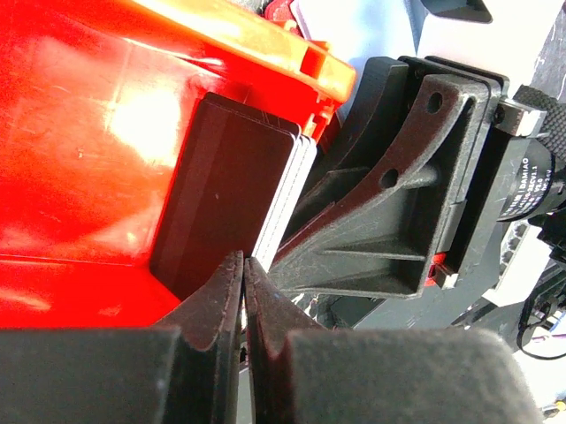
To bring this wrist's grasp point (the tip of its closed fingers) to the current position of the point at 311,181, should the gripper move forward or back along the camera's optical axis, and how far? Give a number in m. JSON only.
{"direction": "forward", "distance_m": 0.045}

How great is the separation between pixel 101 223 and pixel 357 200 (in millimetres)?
109

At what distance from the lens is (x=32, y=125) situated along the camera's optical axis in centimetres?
12.8

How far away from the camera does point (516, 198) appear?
18.0cm

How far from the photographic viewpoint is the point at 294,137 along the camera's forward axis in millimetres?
132

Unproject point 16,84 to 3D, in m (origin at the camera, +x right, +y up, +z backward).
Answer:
(-0.090, 0.043, -0.121)

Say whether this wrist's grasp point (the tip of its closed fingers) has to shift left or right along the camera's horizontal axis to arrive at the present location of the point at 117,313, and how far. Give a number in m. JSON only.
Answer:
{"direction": "left", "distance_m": 0.048}

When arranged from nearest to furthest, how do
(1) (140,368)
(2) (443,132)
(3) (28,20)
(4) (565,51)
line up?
(1) (140,368)
(3) (28,20)
(2) (443,132)
(4) (565,51)

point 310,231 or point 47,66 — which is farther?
point 310,231

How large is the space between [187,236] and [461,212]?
117 millimetres

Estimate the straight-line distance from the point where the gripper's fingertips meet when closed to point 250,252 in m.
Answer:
0.010

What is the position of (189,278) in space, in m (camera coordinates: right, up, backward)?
(-0.039, -0.028, -0.158)

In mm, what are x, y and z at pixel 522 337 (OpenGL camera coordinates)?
(331, -175, -555)

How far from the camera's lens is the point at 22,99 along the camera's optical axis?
4.87 inches

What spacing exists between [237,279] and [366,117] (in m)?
0.110

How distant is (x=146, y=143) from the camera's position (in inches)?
6.07

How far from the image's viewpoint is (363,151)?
0.624 feet

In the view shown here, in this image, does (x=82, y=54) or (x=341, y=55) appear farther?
(x=341, y=55)

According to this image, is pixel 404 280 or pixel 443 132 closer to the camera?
pixel 443 132

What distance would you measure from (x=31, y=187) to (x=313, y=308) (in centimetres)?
19.9

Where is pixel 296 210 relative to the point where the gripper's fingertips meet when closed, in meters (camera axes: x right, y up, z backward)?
(0.022, 0.020, -0.041)

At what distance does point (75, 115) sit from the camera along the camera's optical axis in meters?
0.135

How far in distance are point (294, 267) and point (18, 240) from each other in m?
0.113

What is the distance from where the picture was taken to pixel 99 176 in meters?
0.148

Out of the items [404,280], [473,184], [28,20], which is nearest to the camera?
[28,20]

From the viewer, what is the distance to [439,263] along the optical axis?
184mm

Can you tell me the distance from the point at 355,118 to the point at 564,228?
148 millimetres
